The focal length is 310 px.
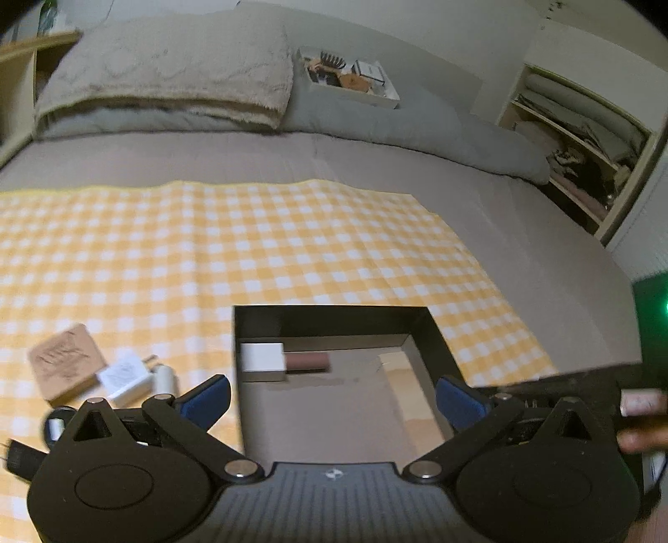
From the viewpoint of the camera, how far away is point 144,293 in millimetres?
311

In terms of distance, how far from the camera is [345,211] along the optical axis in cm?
52.0

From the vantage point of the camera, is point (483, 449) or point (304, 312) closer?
point (483, 449)

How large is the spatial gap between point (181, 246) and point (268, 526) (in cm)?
39.9

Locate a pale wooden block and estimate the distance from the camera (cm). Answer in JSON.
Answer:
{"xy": [411, 401], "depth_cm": 28.7}

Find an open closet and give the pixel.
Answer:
(585, 137)

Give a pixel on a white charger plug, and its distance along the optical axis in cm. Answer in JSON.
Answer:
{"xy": [125, 376], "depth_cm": 22.1}

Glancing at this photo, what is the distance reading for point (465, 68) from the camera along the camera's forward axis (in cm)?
101.6

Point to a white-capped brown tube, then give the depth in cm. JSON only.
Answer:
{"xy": [307, 361], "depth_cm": 29.1}

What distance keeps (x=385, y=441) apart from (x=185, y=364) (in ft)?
0.659

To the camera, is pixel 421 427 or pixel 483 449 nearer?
pixel 483 449

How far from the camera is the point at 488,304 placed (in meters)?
0.465

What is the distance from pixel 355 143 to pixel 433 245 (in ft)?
1.613

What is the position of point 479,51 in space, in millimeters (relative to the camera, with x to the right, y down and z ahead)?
(664, -1129, 948)

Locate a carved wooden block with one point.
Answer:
[64, 361]

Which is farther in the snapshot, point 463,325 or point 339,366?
point 463,325

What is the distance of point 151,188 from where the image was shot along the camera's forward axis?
1.468ft

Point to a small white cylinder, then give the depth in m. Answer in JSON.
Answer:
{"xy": [164, 378], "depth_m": 0.238}

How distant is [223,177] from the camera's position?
0.526m

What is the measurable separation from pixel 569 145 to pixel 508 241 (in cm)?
105.2

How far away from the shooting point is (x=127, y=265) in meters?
0.330

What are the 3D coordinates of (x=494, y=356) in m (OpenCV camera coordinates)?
(0.223, 0.076, 0.384)

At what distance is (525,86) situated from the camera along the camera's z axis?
1.075 meters
